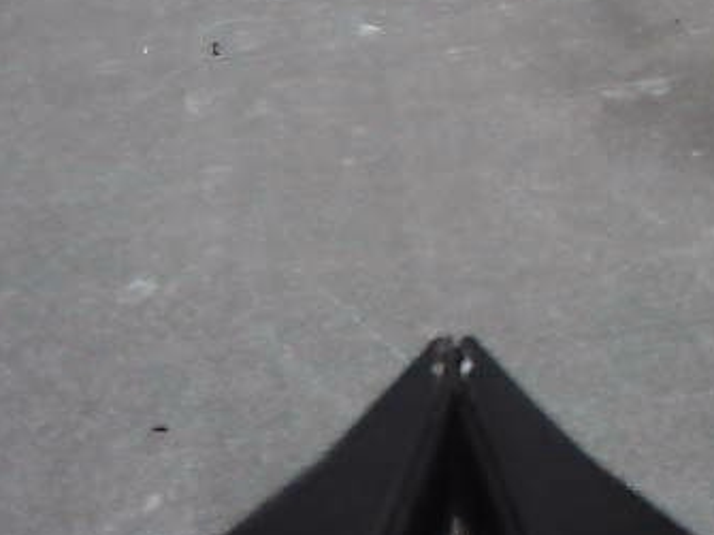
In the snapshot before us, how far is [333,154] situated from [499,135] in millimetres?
70

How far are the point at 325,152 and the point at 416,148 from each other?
0.124 ft

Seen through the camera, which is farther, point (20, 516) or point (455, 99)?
point (455, 99)

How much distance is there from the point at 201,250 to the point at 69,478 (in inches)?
3.92

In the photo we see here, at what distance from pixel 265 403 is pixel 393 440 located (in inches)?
7.72

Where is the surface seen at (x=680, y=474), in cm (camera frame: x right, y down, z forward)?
(8.7, 5.6, 26.1)

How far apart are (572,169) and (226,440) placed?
17.5cm

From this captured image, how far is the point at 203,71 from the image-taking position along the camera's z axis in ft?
1.505

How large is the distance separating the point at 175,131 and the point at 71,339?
126 millimetres

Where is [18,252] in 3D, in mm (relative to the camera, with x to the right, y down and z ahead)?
(-119, -6, 359)

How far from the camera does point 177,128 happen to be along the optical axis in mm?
419

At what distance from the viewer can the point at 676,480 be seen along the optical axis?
0.259 m

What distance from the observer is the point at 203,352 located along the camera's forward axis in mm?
312

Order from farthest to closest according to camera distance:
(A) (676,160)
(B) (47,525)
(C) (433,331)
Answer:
(A) (676,160)
(C) (433,331)
(B) (47,525)

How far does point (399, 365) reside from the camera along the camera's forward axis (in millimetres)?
301

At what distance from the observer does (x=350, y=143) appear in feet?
1.319

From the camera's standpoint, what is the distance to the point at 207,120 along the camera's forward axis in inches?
16.64

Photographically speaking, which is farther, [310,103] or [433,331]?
[310,103]

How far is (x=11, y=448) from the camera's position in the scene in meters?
0.289

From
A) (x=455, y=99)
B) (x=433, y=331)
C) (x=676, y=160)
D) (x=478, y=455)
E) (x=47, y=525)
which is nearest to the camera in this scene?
(x=478, y=455)

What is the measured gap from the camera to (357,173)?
0.384m

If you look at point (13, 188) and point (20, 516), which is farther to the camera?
point (13, 188)

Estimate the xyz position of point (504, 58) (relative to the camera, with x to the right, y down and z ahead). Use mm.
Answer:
(70, -100, 452)
